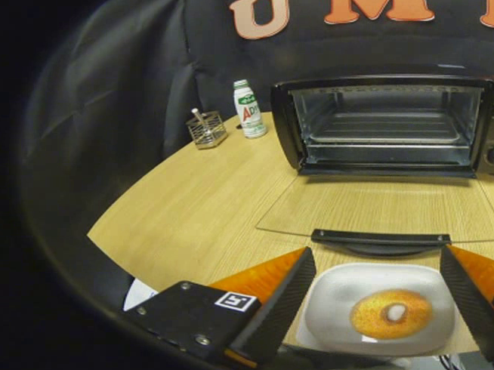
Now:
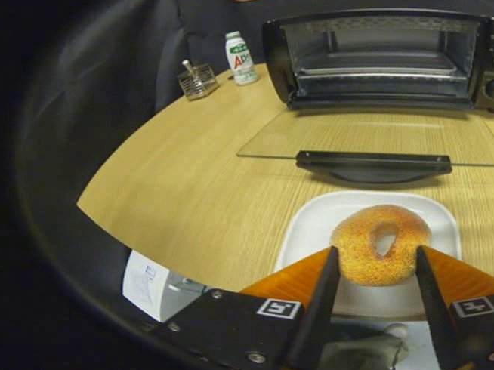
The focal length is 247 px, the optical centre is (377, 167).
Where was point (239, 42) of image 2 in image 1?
[247, 92]
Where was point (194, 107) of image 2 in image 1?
[204, 157]
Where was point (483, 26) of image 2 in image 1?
[486, 92]
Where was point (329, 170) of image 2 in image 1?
[340, 245]
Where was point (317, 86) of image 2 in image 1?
[326, 154]
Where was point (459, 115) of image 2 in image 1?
[461, 182]
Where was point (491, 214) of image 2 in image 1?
hidden
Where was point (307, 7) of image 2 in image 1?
[312, 56]
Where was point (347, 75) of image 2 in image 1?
[355, 146]
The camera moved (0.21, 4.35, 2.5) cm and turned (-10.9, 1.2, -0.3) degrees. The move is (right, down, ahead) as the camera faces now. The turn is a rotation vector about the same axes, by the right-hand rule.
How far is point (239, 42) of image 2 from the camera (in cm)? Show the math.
In image 1: (247, 92)
Lens distortion: too large to triangulate
Depth ≈ 49.1 cm
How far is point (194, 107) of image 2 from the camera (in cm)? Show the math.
In image 1: (204, 157)
Lens distortion: too large to triangulate
Depth ≈ 48.0 cm
